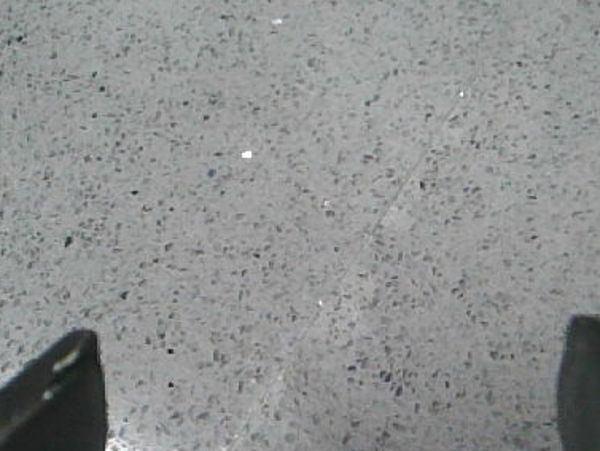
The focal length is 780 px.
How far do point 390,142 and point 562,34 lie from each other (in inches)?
3.08

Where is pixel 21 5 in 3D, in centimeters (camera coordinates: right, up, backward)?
(-11.5, 9.1, -32.4)

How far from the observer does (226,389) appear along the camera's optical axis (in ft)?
0.835

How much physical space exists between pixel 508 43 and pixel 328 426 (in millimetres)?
153

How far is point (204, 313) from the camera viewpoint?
265mm

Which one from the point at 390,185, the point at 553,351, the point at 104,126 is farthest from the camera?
the point at 104,126

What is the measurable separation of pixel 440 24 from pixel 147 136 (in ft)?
0.391

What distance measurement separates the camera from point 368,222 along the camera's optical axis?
269 mm

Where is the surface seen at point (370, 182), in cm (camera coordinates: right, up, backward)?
(2.5, 1.5, -27.5)

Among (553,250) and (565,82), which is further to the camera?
(565,82)

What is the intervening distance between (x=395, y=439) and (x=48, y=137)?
16.7 centimetres

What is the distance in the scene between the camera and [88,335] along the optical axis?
11.3 cm

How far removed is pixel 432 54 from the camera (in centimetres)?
29.1

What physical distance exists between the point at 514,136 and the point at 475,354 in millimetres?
79

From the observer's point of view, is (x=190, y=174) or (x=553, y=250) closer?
(x=553, y=250)

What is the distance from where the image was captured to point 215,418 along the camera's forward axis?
252 millimetres

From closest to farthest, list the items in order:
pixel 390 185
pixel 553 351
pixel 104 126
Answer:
pixel 553 351 → pixel 390 185 → pixel 104 126

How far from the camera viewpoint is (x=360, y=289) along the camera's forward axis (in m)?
0.261

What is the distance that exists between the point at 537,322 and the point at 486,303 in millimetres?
17

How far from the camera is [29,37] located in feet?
1.041

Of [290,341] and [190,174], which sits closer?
[290,341]

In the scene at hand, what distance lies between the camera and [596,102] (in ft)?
0.902

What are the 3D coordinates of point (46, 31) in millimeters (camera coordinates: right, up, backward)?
(-102, 79, -317)
